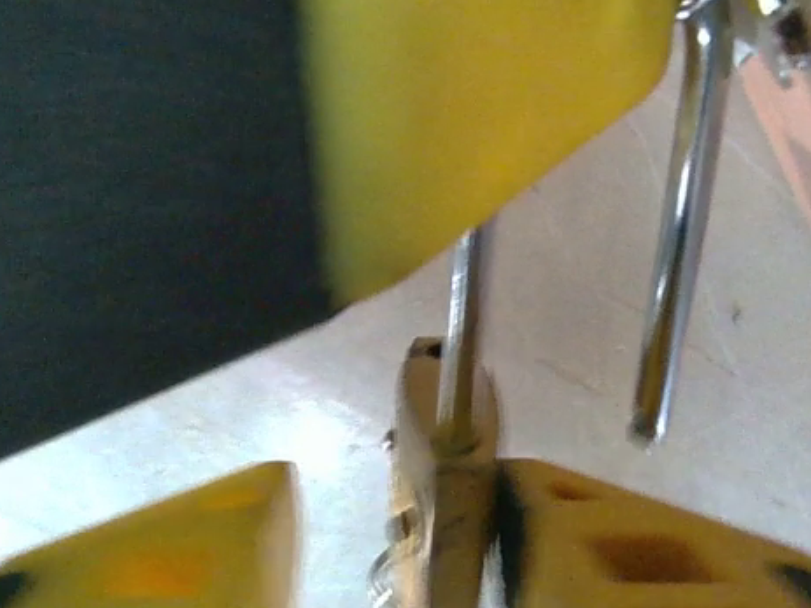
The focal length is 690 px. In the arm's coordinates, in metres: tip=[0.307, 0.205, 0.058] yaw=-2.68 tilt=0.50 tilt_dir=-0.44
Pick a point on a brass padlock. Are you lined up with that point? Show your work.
Brass padlock: pixel (442, 491)
Going straight down, the gripper lands at: (397, 500)
Gap right in the picture ≈ 0.010 m
Gap up in the picture ≈ 0.009 m
Picture right, in the arm's axes = (cos(yaw), sin(yaw)) = (cos(-2.68), sin(-2.68)) = (-0.895, -0.445)
Picture up, in the arm's axes = (-sin(yaw), cos(yaw)) = (0.445, -0.895)
Move = gap right · picture right + gap up · picture up = 0.010 · (-0.895, -0.445) + 0.009 · (0.445, -0.895) = (-0.005, -0.013) m
New position = tip + move = (0.307, 0.205) + (-0.005, -0.013) = (0.302, 0.192) m
Length of the move = √((-0.005)² + (-0.013)²) = 0.014 m
Lined up (within 0.02 m)? 0.014 < 0.02, so yes
